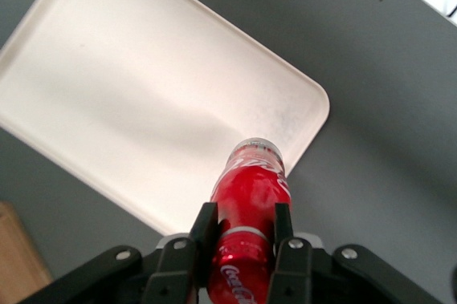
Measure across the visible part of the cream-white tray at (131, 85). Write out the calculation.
Physical span ≈ 27.4 cm
Edge pixels: (92, 187), (213, 13)
Apparent span = √((213 − 92)² + (187 − 13)²) = 212 px
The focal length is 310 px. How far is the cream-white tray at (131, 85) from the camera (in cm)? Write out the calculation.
Depth = focal length × physical span ÷ apparent span = 310 × 27.4 ÷ 212 = 40.1 cm
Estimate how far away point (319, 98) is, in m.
0.41
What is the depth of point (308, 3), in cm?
40.4
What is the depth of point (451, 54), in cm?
41.2
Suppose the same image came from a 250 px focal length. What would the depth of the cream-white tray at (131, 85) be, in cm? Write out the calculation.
Depth = focal length × physical span ÷ apparent span = 250 × 27.4 ÷ 212 = 32.3 cm
